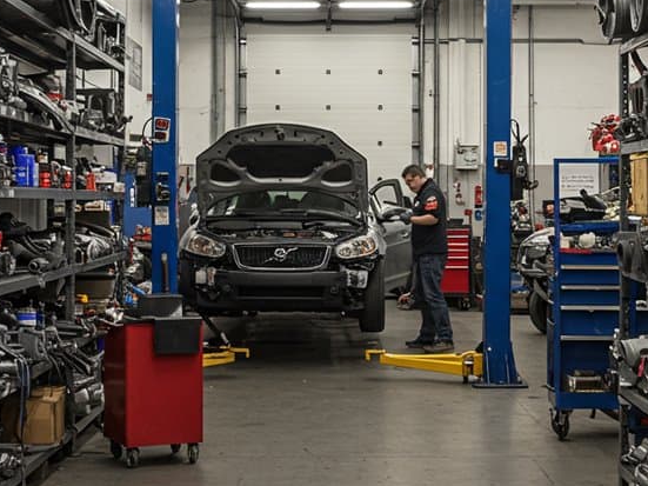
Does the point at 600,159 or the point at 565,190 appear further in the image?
the point at 565,190

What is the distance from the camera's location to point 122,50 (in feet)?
27.1

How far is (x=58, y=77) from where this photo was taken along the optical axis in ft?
21.8

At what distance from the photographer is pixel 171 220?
28.1 ft

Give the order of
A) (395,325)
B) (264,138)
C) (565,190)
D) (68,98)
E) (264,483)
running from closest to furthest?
1. (264,483)
2. (68,98)
3. (264,138)
4. (395,325)
5. (565,190)

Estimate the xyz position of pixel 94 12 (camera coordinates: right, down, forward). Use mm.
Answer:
(-1523, -1538, 7113)

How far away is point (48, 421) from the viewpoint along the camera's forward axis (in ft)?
19.4

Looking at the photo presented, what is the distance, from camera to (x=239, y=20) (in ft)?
54.9

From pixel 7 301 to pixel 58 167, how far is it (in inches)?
35.0

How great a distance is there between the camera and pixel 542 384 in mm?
8738

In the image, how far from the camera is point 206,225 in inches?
388

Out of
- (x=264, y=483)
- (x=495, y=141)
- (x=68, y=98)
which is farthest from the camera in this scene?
(x=495, y=141)

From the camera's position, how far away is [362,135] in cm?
1701

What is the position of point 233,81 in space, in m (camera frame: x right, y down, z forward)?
(-1.44, -2.58, 17.00)

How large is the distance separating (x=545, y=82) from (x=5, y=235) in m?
12.2

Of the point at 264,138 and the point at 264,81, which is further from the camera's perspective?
the point at 264,81

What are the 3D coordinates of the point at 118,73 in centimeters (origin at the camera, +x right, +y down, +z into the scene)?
(-161, -133, 837)

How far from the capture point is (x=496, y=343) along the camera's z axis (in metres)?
8.60

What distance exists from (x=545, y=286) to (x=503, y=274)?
232 cm

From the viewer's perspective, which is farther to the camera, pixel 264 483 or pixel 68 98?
pixel 68 98

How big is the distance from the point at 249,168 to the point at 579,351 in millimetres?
4904

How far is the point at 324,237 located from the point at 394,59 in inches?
322

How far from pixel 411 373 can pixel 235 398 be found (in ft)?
5.91
